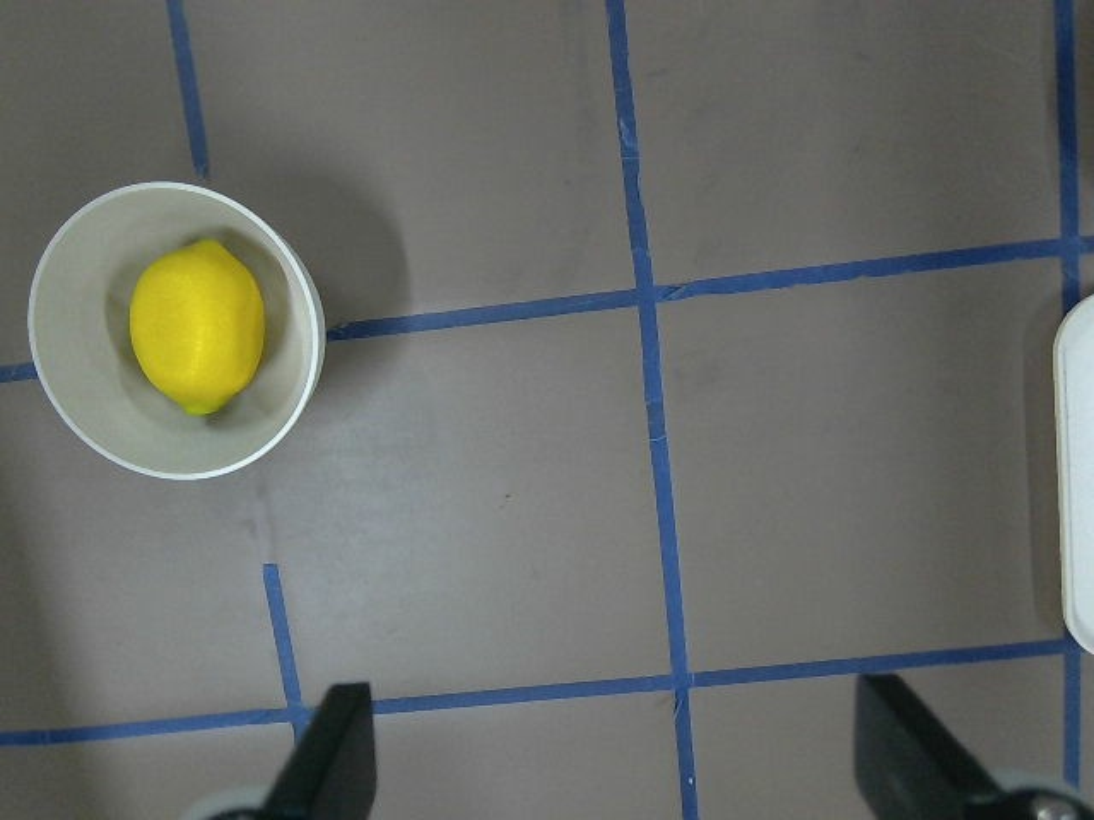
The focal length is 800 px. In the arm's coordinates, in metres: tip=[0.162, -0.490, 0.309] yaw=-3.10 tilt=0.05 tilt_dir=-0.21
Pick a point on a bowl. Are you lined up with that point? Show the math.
Bowl: at (171, 462)
Where the gripper would land: (596, 454)
Gap right in the picture ≈ -0.227 m
Gap up in the picture ≈ 0.007 m
Picture right, in the arm's axes = (cos(yaw), sin(yaw)) = (cos(-3.10), sin(-3.10)) = (-0.999, -0.042)
Picture up, in the arm's axes = (-sin(yaw), cos(yaw)) = (0.042, -0.999)
Move = gap right · picture right + gap up · picture up = -0.227 · (-0.999, -0.042) + 0.007 · (0.042, -0.999) = (0.227, 0.003) m
New position = tip + move = (0.162, -0.490) + (0.227, 0.003) = (0.389, -0.487) m
Length of the move = √(0.227² + 0.003²) = 0.227 m
Lined up (within 0.02 m)? 0.227 ≥ 0.02, so no
